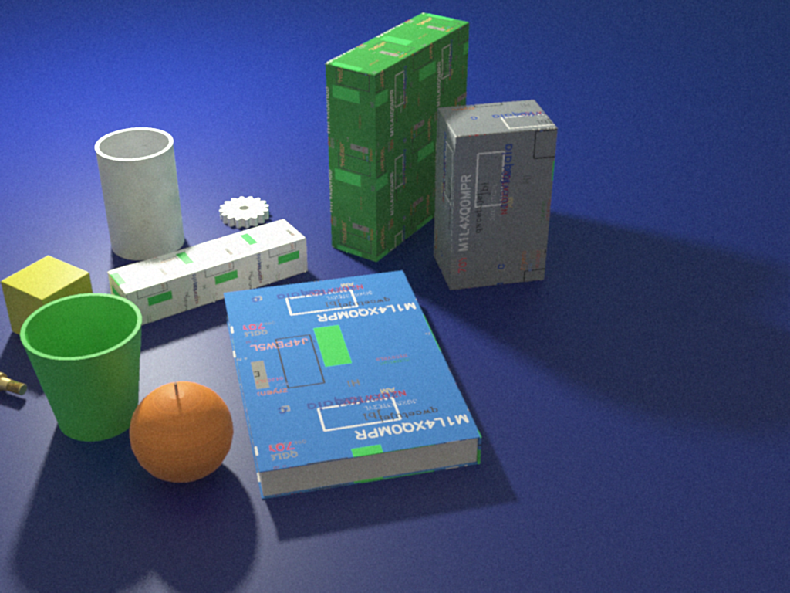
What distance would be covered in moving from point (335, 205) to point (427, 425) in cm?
32.1

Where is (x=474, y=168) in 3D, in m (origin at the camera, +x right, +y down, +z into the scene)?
(0.070, -0.114, 0.960)

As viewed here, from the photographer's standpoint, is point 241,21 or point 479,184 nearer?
point 479,184

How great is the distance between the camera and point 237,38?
1.613 m

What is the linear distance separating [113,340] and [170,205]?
0.227 m

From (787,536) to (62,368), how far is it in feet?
1.748

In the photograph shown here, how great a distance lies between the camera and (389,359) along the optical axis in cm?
88.7

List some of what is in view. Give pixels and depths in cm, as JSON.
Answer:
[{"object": "box", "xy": [493, 192], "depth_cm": 97.7}, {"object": "book", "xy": [345, 384], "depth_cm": 85.8}]

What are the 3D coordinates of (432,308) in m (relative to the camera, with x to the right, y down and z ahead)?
(0.035, 0.011, 0.999)

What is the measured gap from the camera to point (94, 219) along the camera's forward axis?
1141 millimetres

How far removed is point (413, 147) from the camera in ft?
3.480

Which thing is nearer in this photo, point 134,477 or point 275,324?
point 134,477

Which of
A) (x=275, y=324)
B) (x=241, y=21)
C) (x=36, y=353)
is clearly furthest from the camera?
(x=241, y=21)

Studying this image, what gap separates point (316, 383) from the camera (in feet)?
2.820

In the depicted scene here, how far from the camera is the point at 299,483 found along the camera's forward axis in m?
0.790

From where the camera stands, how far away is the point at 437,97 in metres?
1.073

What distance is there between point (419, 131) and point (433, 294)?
0.167 m

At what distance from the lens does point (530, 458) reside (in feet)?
2.708
